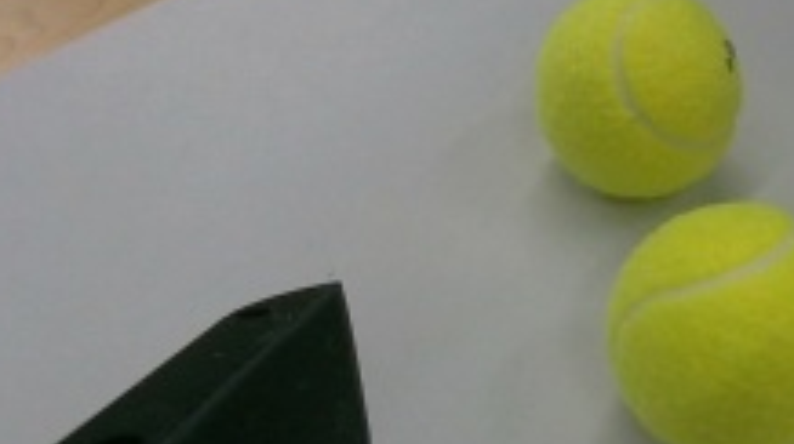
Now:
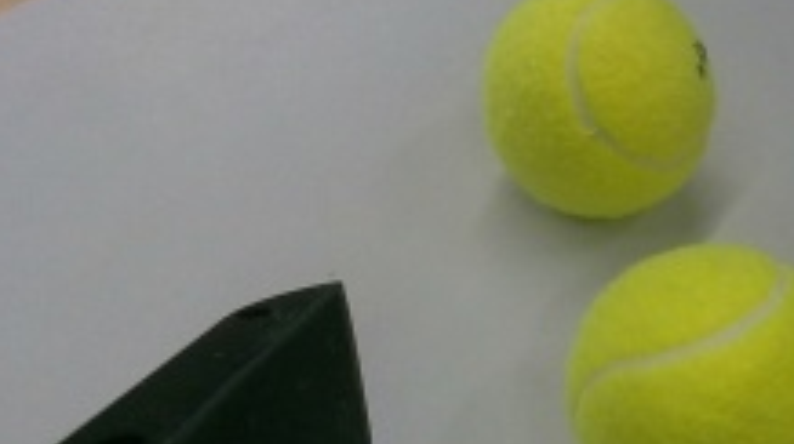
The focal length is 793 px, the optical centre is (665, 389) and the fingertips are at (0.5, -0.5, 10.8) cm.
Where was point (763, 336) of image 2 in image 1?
[780, 270]
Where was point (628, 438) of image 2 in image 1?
[661, 358]
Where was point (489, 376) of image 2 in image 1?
[534, 333]
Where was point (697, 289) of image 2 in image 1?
[724, 232]
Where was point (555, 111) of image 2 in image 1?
[600, 95]
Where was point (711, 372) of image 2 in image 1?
[735, 298]
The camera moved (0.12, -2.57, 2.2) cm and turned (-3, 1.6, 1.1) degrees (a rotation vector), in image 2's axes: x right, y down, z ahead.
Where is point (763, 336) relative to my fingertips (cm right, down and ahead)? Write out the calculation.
In image 1: (780, 270)
Lens distortion: small
Corrected for the turn = (780, 270) rotated by (3, -1.6, -1.1) degrees = (756, 226)
Shift in y = 226 − 336 = -110 px
Pixels from centre = 226 − 389 = -163 px
Depth = (focal length × move down − pixels from centre × move ahead) ÷ shift = (793 × (-2.57) − (-163) × 2.2) ÷ (-110) = (-2038.01 − (-358.6)) ÷ (-110) = -1679.41 ÷ (-110) = 15.3 cm
Right of the camera = (x − centre x) × depth ÷ focal length = (763 − 665) × 15.3 ÷ 793 = 1.9 cm
Down from the camera = (y − centre y) × depth ÷ focal length = (336 − 389) × 15.3 ÷ 793 = -1.0 cm
From the fingertips = (right, down, depth) − fingertips = (1.9, -1.0, 15.3) − (0.5, -0.5, 10.8) = (1.4, -0.5, 4.5) cm
Would the fingertips close on that exact spot? no
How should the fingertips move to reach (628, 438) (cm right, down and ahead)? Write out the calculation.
In image 1: (661, 358)
Lens distortion: small
Corrected for the turn = (661, 358) rotated by (3, -1.6, -1.1) degrees = (638, 317)
Shift in y = 317 − 438 = -121 px
Pixels from centre = 317 − 389 = -72 px
Depth = (focal length × move down − pixels from centre × move ahead) ÷ shift = (793 × (-2.57) − (-72) × 2.2) ÷ (-121) = (-2038.01 − (-158.4)) ÷ (-121) = -1879.61 ÷ (-121) = 15.5 cm
Right of the camera = (x − centre x) × depth ÷ focal length = (628 − 665) × 15.5 ÷ 793 = -0.7 cm
Down from the camera = (y − centre y) × depth ÷ focal length = (438 − 389) × 15.5 ÷ 793 = 1.0 cm
From the fingertips = (right, down, depth) − fingertips = (-0.7, 1.0, 15.5) − (0.5, -0.5, 10.8) = (-1.2, 1.5, 4.7) cm
Would the fingertips close on that exact spot? no
